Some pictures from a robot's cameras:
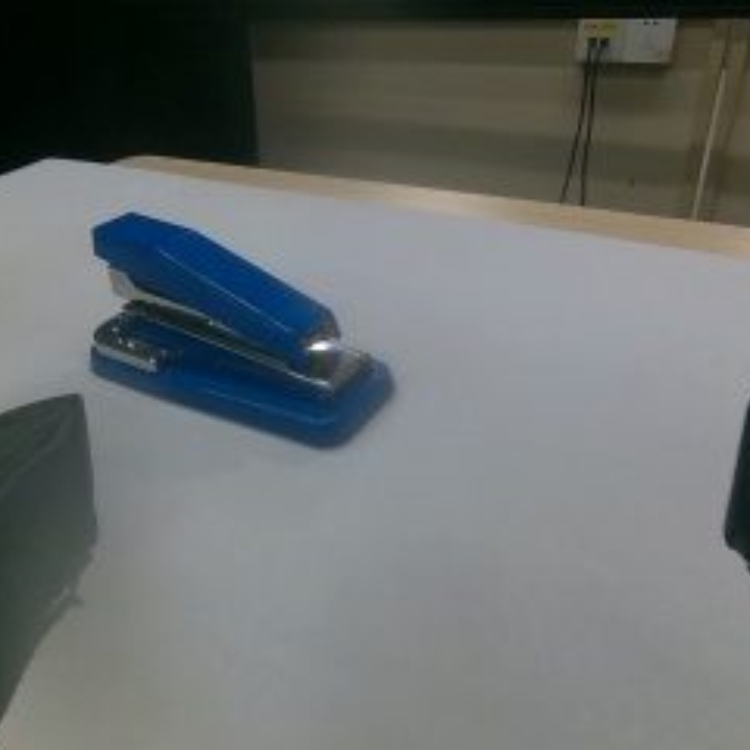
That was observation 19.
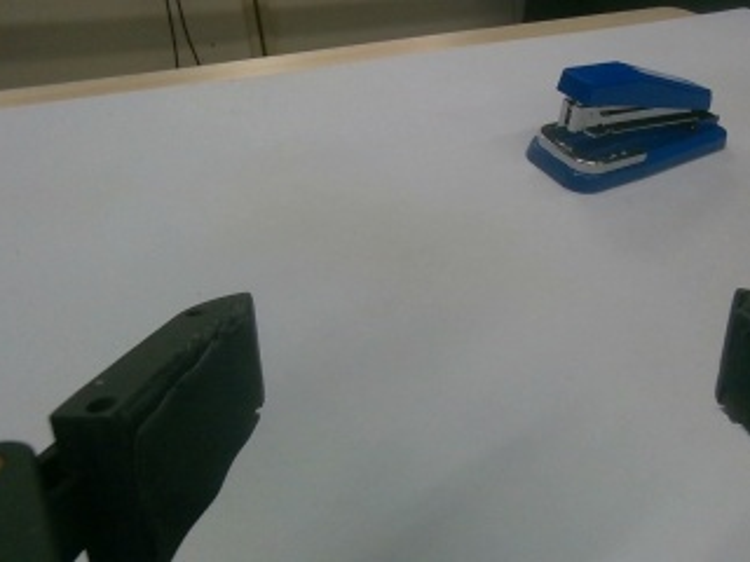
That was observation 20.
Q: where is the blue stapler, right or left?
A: Right.
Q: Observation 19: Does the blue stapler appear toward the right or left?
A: Left.
